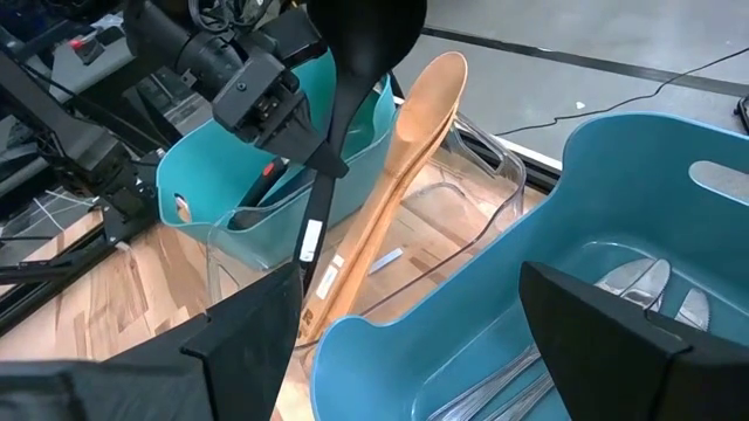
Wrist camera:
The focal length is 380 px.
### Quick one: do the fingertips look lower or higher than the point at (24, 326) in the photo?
higher

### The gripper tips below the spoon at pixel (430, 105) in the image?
yes

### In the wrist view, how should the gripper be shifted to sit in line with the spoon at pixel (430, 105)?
right: 32 millimeters, up: 24 millimeters

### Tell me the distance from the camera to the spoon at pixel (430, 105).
337 millimeters

